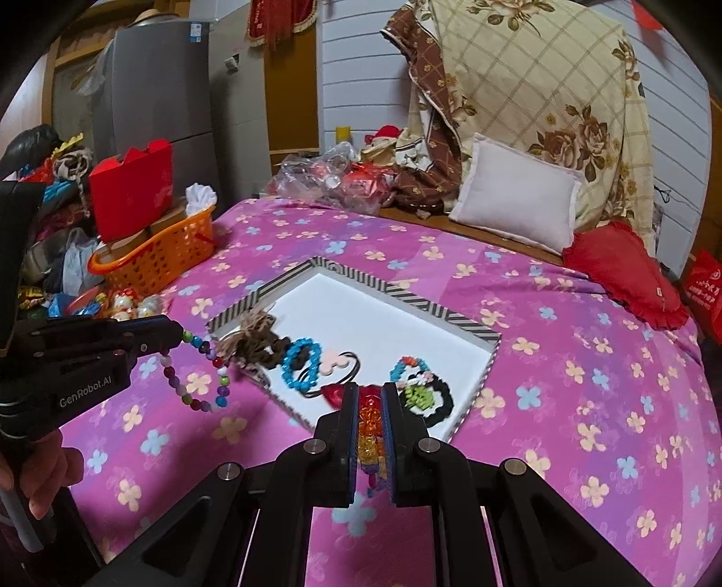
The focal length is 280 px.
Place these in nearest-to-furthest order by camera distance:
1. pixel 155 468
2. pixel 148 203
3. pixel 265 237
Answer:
pixel 155 468
pixel 148 203
pixel 265 237

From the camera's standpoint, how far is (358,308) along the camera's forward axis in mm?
417

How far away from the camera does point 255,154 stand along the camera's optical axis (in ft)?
4.269

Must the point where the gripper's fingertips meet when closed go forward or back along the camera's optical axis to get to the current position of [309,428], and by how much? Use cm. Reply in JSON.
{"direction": "forward", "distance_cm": 12.4}

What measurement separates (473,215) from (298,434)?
2.570 ft

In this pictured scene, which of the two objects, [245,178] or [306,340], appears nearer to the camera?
[306,340]

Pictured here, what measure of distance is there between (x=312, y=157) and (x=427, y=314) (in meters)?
0.832

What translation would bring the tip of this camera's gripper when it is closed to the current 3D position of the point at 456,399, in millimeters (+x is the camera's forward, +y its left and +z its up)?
(165, -104, -52)

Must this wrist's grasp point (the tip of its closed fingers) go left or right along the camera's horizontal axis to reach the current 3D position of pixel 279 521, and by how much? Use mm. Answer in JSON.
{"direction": "left", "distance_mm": 20}

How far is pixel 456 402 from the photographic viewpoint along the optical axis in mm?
291

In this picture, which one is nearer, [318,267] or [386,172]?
[318,267]

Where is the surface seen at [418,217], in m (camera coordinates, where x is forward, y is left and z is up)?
(0.826, -0.176, 0.327)

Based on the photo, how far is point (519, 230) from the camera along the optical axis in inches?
27.89

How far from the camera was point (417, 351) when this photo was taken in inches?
13.82

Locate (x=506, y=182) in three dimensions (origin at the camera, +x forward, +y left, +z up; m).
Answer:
(0.725, -0.456, 0.444)

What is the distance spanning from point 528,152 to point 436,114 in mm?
354

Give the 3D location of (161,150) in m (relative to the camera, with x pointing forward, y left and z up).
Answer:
(0.370, 0.406, 0.344)

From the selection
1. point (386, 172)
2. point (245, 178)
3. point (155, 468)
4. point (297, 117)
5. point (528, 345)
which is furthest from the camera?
point (245, 178)

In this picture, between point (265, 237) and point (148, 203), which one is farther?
point (265, 237)

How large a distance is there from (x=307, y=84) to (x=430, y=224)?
929mm

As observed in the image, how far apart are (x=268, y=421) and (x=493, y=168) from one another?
3.099 ft

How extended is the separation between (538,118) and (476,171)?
1.054 ft

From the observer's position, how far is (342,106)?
961 mm

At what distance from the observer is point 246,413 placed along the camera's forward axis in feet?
0.927

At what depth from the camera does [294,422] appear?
27.7 cm

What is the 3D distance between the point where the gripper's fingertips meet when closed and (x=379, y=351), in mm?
223

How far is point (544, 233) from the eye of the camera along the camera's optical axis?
671 millimetres
